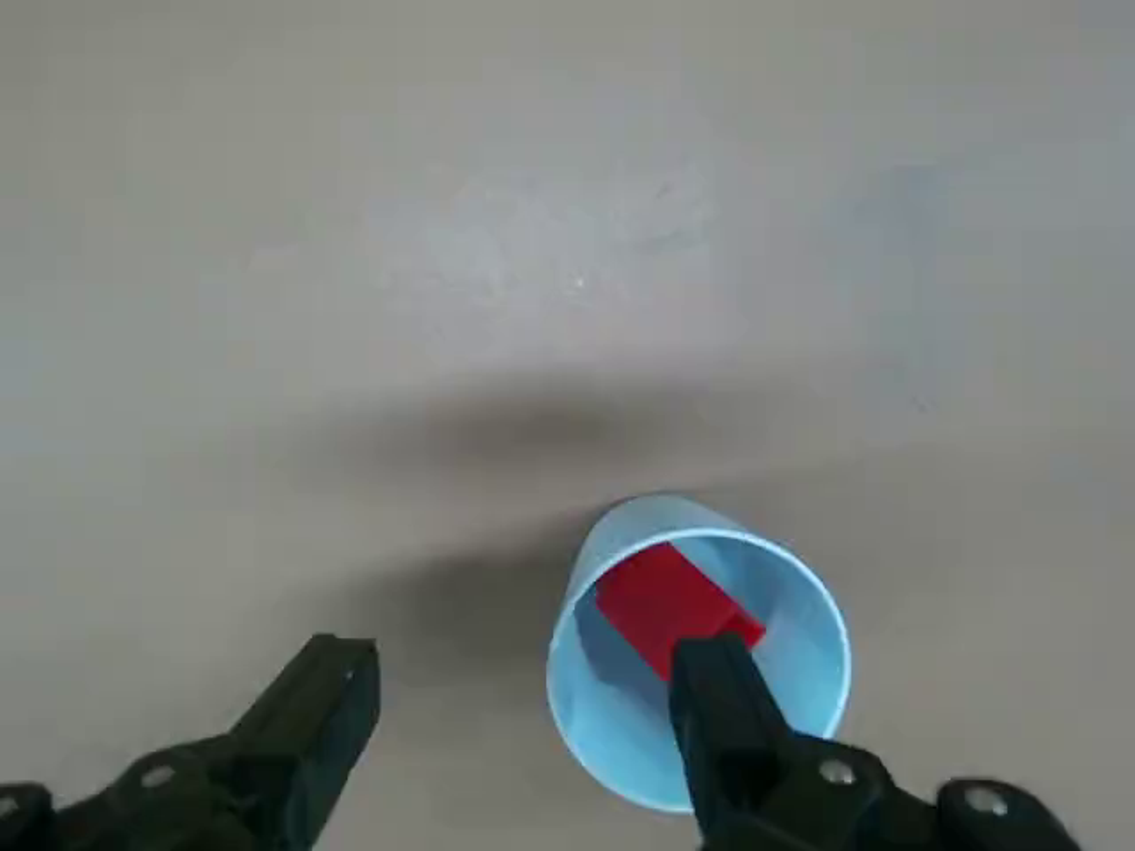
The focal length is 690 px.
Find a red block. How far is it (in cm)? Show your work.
Location: (657, 598)
Endpoints: (639, 649), (708, 580)
Span in the image = √((708 - 639)² + (649 - 580)²) = 98 px
Real span ≈ 2.9 cm
Distance from the camera = focal length · real span / span in the image = 690 · 2.9 / 98 = 20.4 cm
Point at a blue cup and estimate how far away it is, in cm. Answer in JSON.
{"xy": [605, 692], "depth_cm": 20.7}
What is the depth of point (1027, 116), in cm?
23.5
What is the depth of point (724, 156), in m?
0.233
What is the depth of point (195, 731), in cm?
25.4
